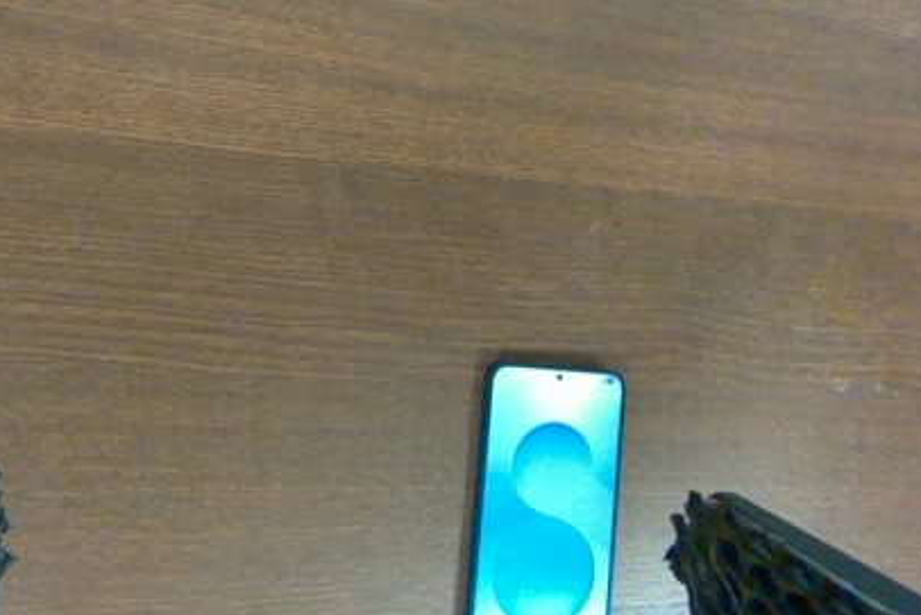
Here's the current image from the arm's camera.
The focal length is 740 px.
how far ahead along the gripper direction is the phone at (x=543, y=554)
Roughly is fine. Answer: 19 centimeters
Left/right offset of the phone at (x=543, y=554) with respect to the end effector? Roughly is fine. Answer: 9 centimeters right
